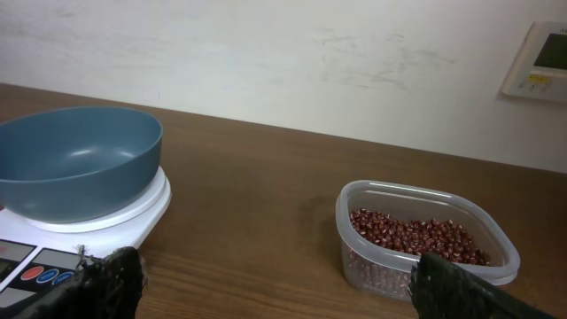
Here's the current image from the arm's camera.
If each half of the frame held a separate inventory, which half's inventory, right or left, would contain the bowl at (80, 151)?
Left

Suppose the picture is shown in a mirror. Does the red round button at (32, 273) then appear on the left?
No

